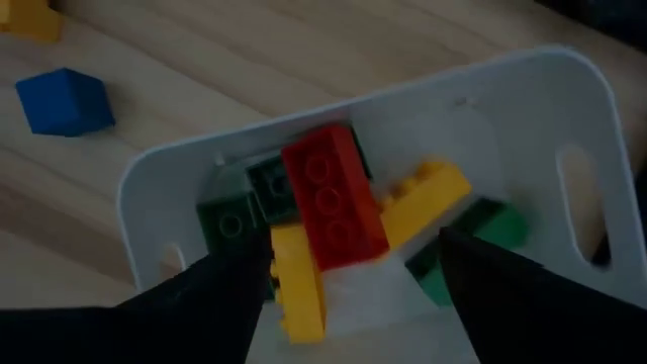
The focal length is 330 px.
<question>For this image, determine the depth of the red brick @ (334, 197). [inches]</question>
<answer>6 in</answer>
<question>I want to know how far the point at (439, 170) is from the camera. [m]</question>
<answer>0.17 m</answer>
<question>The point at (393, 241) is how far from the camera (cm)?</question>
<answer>17 cm</answer>
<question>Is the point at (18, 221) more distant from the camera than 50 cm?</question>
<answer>nope</answer>
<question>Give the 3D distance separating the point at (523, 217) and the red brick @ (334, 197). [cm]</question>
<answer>10 cm</answer>
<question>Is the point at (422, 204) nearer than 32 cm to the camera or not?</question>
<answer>yep</answer>
